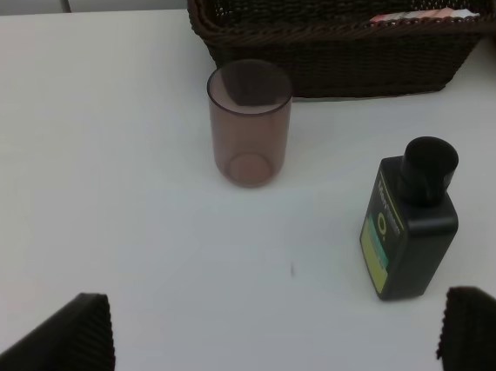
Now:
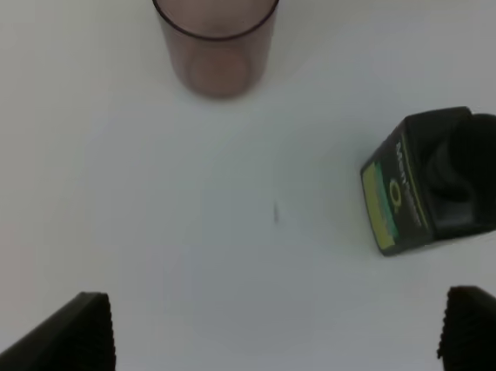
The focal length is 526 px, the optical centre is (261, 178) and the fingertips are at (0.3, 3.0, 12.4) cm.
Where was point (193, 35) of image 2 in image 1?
[233, 112]
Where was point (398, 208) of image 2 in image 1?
[384, 235]
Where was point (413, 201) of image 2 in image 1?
[393, 215]
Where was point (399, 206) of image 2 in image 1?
[385, 232]
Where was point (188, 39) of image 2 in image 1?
[229, 117]
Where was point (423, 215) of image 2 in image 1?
[400, 221]
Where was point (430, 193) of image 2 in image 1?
[402, 202]
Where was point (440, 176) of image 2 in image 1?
[406, 180]
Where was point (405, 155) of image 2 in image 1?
[384, 186]
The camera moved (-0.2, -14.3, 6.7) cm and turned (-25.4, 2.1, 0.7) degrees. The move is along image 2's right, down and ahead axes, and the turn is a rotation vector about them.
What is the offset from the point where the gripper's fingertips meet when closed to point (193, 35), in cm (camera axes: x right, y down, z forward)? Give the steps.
Same point in image 1: (233, 112)
Lens distortion: small
Without the rotation = (233, 112) rotated by (25.4, -2.1, -0.7) degrees = (204, -158)
Parallax in y = -158 − 35 = -193 px
Pixels from centre = -158 − 178 = -336 px
Depth = (focal length × move down − pixels from centre × move ahead) / parallax = (526 × (-14.3) − (-336) × 6.7) / (-193) = (-7521.8 − (-2251.2)) / (-193) = -5270.6 / (-193) = 27.3 cm
Right of the camera = (x − centre x) × depth / focal length = (193 − 261) × 27.3 / 526 = -3.5 cm
Down from the camera = (y − centre y) × depth / focal length = (35 − 178) × 27.3 / 526 = -7.4 cm
Offset = (right, down, depth) − fingertips = (-3.5, -7.4, 27.3) − (0.3, 3.0, 12.4) = (-3.8, -10.4, 14.9) cm
Would closing now pinch that exact spot? no
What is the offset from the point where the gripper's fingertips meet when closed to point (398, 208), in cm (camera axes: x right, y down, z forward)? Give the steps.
Same point in image 1: (384, 235)
Lens distortion: small
Without the rotation = (384, 235) rotated by (25.4, -2.1, -0.7) degrees = (369, -6)
Parallax in y = -6 − 208 = -214 px
Pixels from centre = -6 − 178 = -184 px
Depth = (focal length × move down − pixels from centre × move ahead) / parallax = (526 × (-14.3) − (-184) × 6.7) / (-214) = (-7521.8 − (-1232.8)) / (-214) = -6289 / (-214) = 29.4 cm
Right of the camera = (x − centre x) × depth / focal length = (398 − 261) × 29.4 / 526 = 7.7 cm
Down from the camera = (y − centre y) × depth / focal length = (208 − 178) × 29.4 / 526 = 1.7 cm
Offset = (right, down, depth) − fingertips = (7.7, 1.7, 29.4) − (0.3, 3.0, 12.4) = (7.4, -1.3, 17.0) cm
Would closing now pinch that exact spot? no
